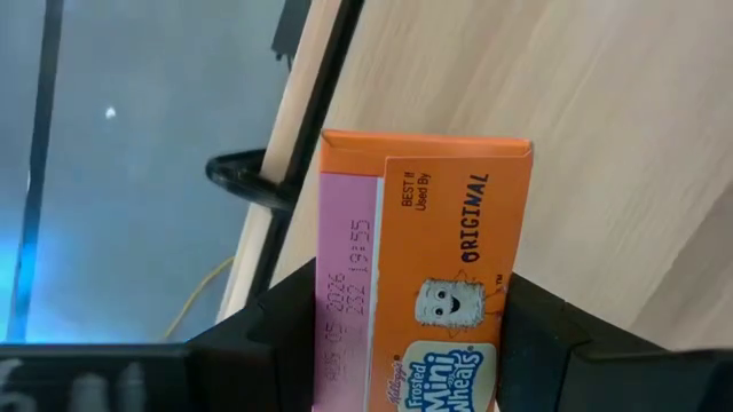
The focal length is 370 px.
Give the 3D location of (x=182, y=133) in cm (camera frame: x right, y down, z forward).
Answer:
(-62.3, -25.4, 123.4)

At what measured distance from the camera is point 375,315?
75 millimetres

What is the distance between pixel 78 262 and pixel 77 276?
0.217 feet

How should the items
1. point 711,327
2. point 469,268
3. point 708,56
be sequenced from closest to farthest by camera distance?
point 469,268
point 708,56
point 711,327

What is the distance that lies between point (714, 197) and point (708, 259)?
70 millimetres

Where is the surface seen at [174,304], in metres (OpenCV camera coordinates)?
(-0.751, 0.370, 1.424)

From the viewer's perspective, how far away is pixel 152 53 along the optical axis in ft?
3.912

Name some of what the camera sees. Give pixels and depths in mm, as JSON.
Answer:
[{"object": "orange box", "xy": [418, 285], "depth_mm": 74}]

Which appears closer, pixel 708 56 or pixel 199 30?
pixel 708 56

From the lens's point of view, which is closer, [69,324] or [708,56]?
[708,56]

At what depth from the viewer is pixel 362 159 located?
0.228ft

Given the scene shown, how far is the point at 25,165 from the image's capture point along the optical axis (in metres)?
1.420

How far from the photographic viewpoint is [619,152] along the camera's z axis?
0.177 meters

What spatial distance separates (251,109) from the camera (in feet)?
3.817

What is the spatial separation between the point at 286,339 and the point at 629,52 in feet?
0.634

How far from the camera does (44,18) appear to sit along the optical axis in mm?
1258

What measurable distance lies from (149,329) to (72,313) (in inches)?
14.88

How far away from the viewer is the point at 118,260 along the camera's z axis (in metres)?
1.429
